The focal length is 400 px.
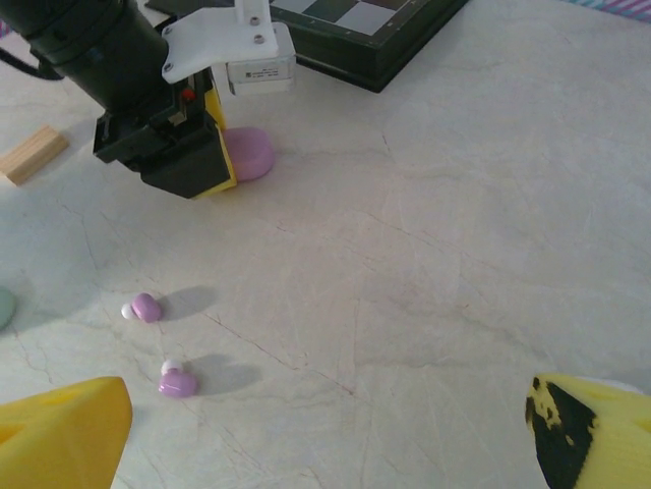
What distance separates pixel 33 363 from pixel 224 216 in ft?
0.530

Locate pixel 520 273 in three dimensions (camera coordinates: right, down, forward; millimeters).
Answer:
(127, 18, 253)

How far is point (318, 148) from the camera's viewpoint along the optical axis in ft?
1.094

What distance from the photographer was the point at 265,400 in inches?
9.17

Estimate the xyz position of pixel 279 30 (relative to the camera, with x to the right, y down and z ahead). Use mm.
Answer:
(-25, -132, 242)

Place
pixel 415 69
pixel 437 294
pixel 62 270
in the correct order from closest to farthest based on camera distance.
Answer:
pixel 437 294
pixel 62 270
pixel 415 69

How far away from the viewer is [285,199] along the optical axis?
31.0 cm

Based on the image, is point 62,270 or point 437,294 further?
point 62,270

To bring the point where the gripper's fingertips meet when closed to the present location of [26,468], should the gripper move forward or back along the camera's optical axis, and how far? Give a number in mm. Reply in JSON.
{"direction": "back", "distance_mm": 30}

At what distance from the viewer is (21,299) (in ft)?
0.963

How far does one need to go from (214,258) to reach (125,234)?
81 mm

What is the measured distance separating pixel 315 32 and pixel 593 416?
0.366 metres

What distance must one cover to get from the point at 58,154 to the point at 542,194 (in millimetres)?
419

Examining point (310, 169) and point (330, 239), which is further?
point (310, 169)

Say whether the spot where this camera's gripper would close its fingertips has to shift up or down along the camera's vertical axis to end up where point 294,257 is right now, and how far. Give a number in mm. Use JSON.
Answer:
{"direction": "up", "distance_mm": 27}

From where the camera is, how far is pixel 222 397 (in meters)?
0.237

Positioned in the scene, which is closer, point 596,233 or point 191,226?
point 596,233

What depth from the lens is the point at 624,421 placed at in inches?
2.62

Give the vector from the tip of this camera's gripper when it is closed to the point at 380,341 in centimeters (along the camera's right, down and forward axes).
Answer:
(3.5, 2.3, 14.9)

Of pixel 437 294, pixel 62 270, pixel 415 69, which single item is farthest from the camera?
pixel 415 69

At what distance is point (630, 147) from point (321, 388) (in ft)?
0.929

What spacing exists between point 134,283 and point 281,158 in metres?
0.150

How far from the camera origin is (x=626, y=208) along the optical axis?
0.267 meters

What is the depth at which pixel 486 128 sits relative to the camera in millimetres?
321

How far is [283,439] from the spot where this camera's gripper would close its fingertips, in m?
0.148

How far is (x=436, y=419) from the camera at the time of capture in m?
0.216

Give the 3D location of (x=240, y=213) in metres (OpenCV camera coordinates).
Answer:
(-0.062, -0.025, 0.309)
